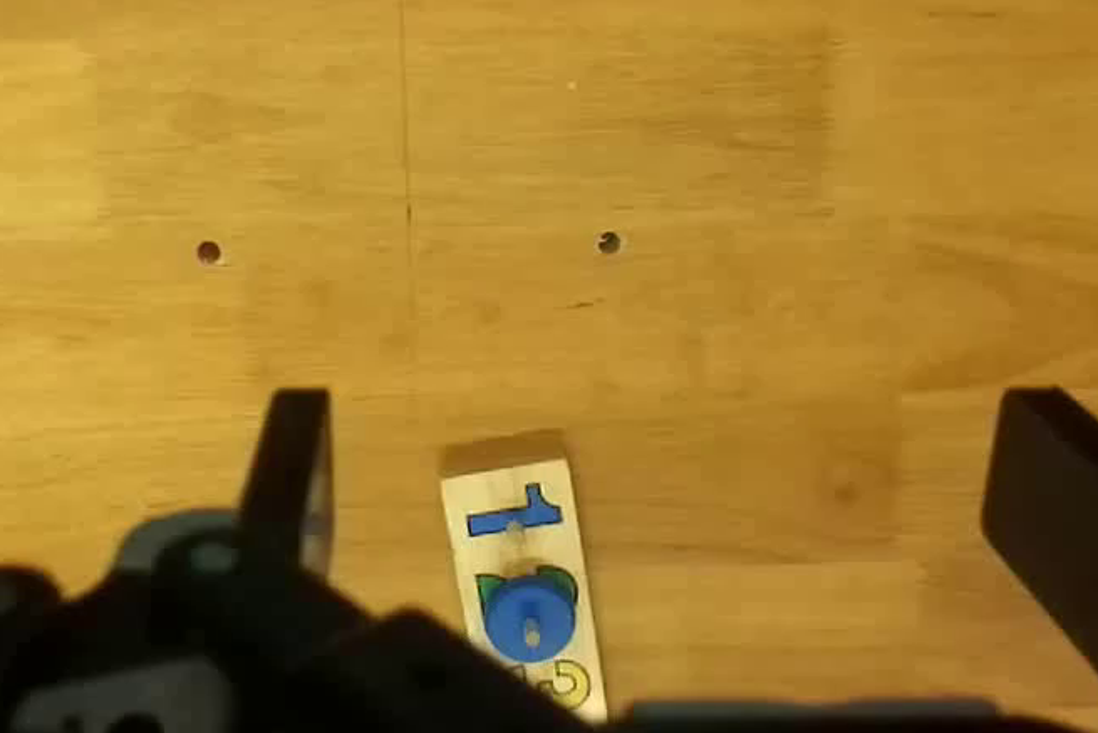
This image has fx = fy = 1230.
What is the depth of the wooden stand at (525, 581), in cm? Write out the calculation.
Real size ≈ 5.6 cm
Edges: (458, 592), (587, 572)
Size in the image = sqrt((587 - 458)^2 + (592 - 572)^2) = 131 px
Distance from the camera = focal length * real size / size in the image = 1230 * 5.6 / 131 = 52.6 cm
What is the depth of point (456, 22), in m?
0.470
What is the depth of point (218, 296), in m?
0.497
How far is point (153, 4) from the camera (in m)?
0.468
